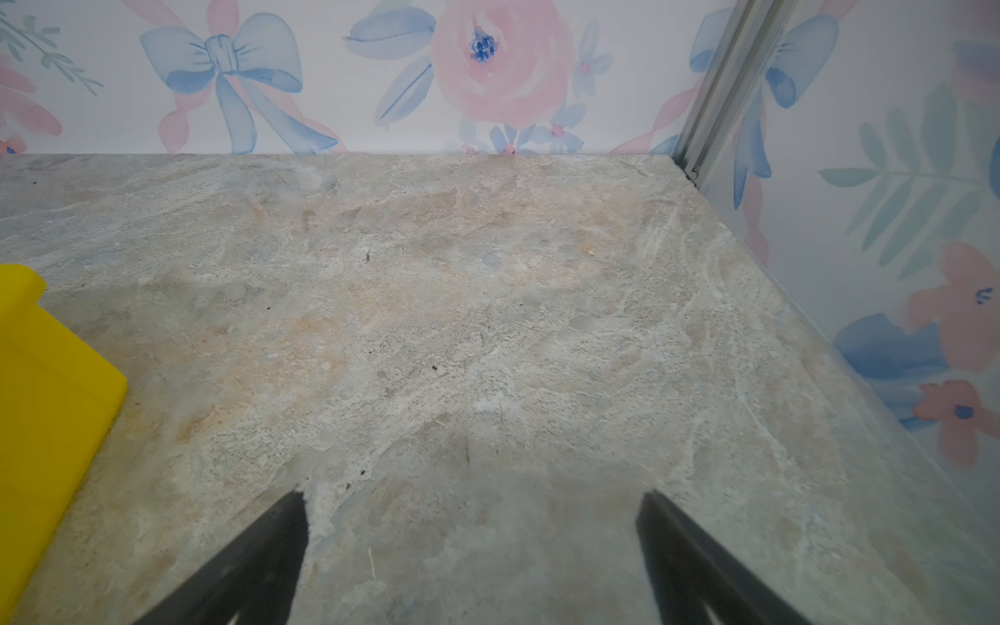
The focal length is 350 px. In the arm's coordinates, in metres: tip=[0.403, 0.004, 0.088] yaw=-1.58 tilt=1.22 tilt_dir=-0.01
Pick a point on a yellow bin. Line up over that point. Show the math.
Yellow bin: at (60, 385)
Spot straight below the gripper: (468, 568)
Error right in the picture ≈ -0.184 m
Error up in the picture ≈ 0.058 m
Picture right, in the arm's axes = (cos(yaw), sin(yaw)) = (cos(-1.58), sin(-1.58)) = (-0.009, -1.000)
Picture up, in the arm's axes = (-sin(yaw), cos(yaw)) = (1.000, -0.009)
Move = error right × picture right + error up × picture up = -0.184 × (-0.009, -1.000) + 0.058 × (1.000, -0.009) = (0.060, 0.183) m
New position = tip + move = (0.403, 0.004) + (0.060, 0.183) = (0.463, 0.187) m
Length of the move = √(0.060² + 0.183²) = 0.193 m
Lined up before the move (within 0.02 m)? 0.193 ≥ 0.02, so no
